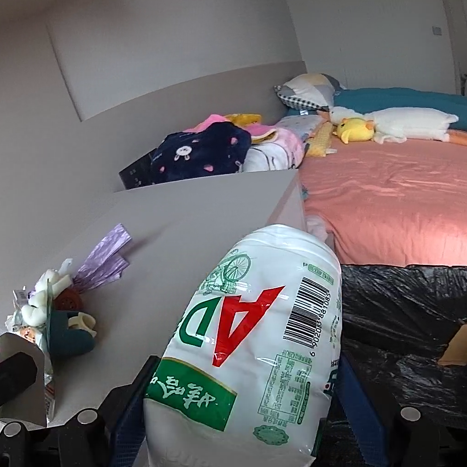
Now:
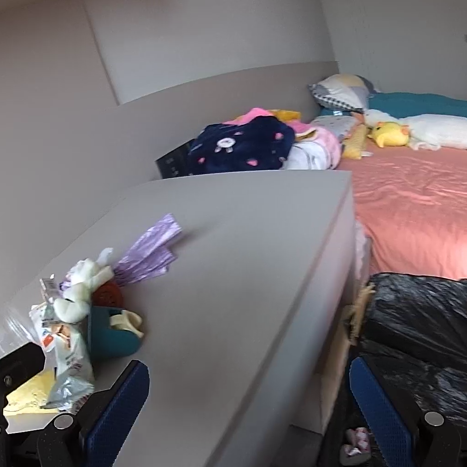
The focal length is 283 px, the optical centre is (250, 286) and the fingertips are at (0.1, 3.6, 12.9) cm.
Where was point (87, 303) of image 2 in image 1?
[48, 308]
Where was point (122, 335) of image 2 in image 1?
[78, 334]
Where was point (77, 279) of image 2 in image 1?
[40, 287]
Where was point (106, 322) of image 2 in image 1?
[64, 323]
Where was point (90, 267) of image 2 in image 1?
[51, 276]
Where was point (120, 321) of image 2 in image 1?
[76, 322]
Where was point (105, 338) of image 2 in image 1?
[63, 337]
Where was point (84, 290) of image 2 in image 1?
[46, 297]
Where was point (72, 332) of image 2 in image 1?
[37, 334]
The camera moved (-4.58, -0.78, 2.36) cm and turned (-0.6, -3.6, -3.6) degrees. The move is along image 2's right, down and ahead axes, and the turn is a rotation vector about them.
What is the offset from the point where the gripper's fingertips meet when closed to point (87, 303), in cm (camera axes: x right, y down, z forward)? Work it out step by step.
In image 1: (48, 308)
Lens distortion: too large to triangulate
Estimated depth ≈ 23.0 cm
Right of the camera ≈ -15.0 cm
Down from the camera ≈ 1.6 cm
Offset = (right, down, depth) - fingertips = (-15.0, 1.6, 23.0) - (0.1, 3.6, 12.9) = (-15.1, -2.0, 10.1) cm
Between the fingers? no
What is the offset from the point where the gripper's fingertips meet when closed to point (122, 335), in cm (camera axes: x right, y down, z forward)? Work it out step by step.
In image 1: (78, 334)
Lens distortion: too large to triangulate
Estimated depth ≈ 22.8 cm
Right of the camera ≈ -11.1 cm
Down from the camera ≈ 4.3 cm
Offset = (right, down, depth) - fingertips = (-11.1, 4.3, 22.8) - (0.1, 3.6, 12.9) = (-11.2, 0.7, 9.9) cm
Between the fingers? no
